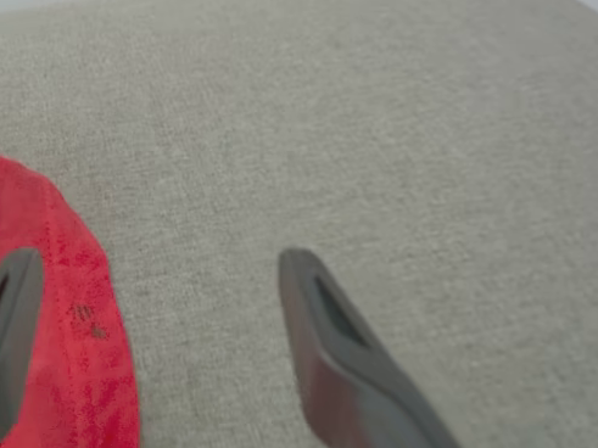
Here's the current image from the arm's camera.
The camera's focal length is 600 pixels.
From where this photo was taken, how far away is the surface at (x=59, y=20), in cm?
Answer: 32.4 centimetres
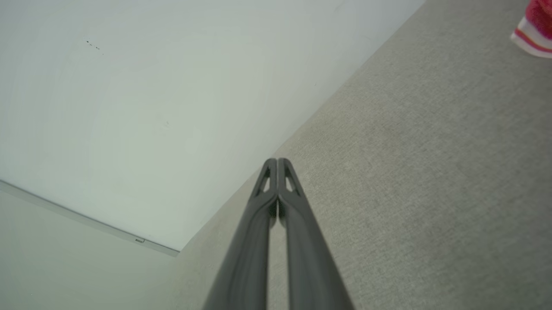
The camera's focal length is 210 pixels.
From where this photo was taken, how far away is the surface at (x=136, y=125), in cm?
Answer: 64.8 centimetres
